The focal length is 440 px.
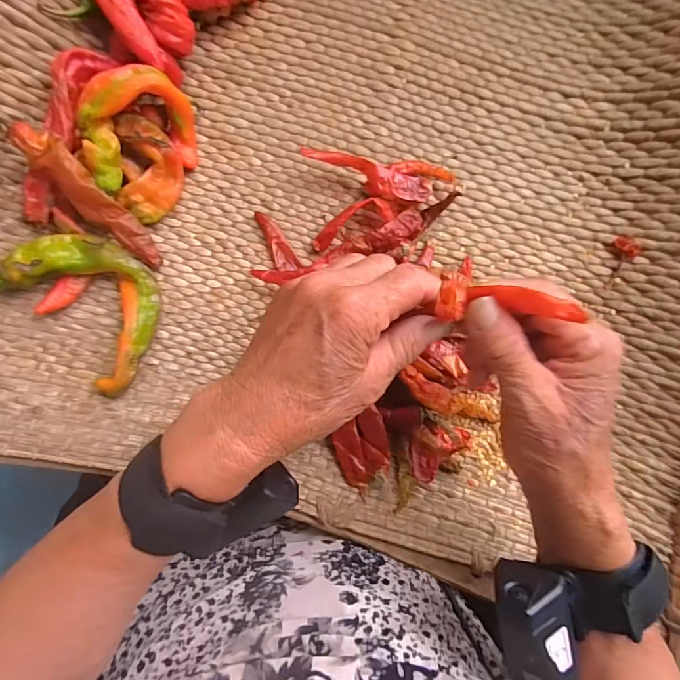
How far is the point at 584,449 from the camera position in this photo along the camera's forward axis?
208mm

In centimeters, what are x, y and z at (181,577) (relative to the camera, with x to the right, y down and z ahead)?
(-11.1, 16.6, 31.0)

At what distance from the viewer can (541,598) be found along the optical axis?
0.208m

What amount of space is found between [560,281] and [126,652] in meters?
0.407

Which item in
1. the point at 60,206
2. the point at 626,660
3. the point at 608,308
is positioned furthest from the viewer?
the point at 608,308

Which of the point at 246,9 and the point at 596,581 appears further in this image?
the point at 246,9

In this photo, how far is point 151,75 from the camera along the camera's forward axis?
301 millimetres

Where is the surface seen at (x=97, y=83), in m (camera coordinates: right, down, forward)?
(-0.159, -0.168, 0.291)

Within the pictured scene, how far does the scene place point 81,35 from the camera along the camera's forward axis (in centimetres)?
32.4

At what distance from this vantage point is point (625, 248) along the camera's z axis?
1.141 feet

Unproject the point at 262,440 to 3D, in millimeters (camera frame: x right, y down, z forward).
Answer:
(-35, 46, 200)

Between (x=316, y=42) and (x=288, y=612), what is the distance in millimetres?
414

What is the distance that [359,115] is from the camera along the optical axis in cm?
35.8

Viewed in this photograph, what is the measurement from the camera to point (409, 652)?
24.3 cm

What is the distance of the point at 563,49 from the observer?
379 millimetres

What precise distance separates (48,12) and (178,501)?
348 mm

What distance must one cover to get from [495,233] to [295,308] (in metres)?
0.225

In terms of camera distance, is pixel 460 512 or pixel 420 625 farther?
pixel 460 512

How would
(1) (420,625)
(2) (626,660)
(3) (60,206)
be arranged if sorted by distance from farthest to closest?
(3) (60,206)
(1) (420,625)
(2) (626,660)

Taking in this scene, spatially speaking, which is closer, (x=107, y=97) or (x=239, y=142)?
(x=107, y=97)

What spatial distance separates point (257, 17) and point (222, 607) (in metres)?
0.439

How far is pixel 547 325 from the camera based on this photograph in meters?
0.221

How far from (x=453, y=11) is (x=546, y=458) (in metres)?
0.369
